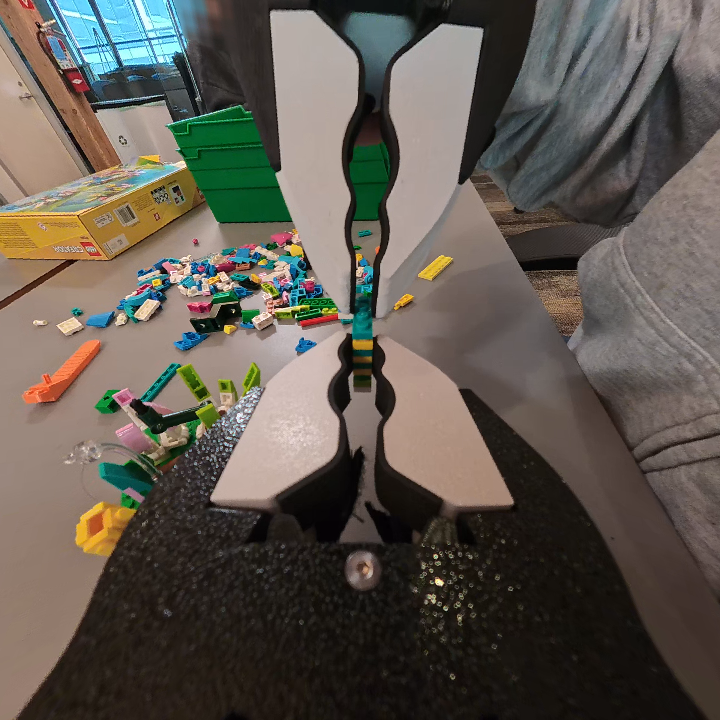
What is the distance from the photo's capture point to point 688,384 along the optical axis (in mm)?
136

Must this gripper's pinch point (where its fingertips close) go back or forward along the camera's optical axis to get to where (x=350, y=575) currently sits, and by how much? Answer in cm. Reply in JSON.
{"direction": "back", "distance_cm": 9.4}

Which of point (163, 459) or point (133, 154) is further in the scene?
point (133, 154)

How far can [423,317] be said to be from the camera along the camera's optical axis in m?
0.273

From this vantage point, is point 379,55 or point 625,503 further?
point 625,503

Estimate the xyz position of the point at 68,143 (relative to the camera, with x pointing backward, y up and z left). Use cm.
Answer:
(-368.7, 264.8, 355.4)

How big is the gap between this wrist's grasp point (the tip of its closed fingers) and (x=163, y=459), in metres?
0.139

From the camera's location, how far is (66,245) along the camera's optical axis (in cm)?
41.4

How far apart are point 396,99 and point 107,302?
0.382 metres

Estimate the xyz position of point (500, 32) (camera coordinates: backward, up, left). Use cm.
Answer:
(-9.0, 9.8, -4.2)

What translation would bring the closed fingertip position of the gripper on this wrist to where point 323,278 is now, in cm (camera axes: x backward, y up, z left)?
(2.5, 2.3, 1.5)

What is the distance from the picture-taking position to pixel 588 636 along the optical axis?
0.043m

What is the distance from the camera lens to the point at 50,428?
0.709 feet

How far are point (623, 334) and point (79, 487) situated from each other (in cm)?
32.8

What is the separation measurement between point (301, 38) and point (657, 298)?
0.590 feet

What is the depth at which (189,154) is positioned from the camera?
41.7cm

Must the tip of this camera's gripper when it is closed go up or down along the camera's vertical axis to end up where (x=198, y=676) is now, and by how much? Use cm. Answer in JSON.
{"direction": "down", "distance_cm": 5.0}

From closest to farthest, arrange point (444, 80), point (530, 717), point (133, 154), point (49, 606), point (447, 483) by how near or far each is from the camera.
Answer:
1. point (530, 717)
2. point (447, 483)
3. point (444, 80)
4. point (49, 606)
5. point (133, 154)

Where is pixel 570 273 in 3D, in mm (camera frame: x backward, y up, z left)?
(-1581, 452, -1102)

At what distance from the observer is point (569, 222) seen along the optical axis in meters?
2.005

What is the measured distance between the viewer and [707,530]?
0.421 ft

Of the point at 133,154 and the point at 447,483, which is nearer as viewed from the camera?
the point at 447,483

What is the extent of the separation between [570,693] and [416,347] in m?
0.215

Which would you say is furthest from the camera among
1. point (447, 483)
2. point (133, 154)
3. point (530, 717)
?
point (133, 154)

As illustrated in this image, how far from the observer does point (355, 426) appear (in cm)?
19.7

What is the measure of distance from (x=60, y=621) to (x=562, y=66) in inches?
14.81

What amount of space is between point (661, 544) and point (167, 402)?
0.977 ft
